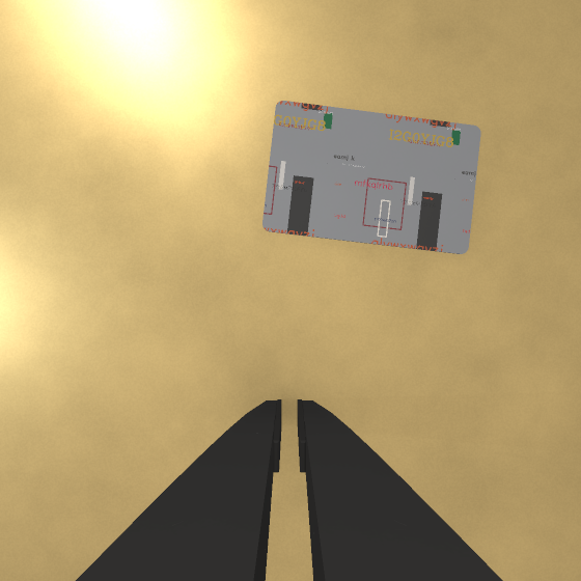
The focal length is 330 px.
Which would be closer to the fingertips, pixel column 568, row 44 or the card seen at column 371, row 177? The card seen at column 371, row 177, it's closer.
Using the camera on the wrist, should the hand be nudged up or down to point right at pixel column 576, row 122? Go up.
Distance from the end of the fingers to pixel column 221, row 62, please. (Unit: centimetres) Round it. 15 centimetres from the fingertips.
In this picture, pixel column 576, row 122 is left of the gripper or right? Right, I think.
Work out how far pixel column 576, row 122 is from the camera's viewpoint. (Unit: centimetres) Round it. 14 centimetres, roughly.
